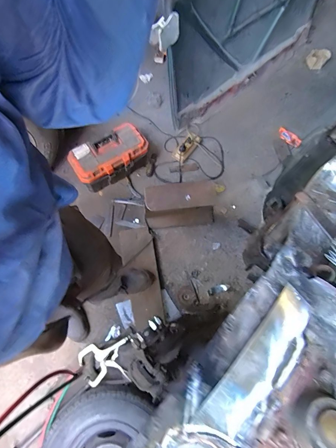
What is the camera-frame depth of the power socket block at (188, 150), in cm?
164.3
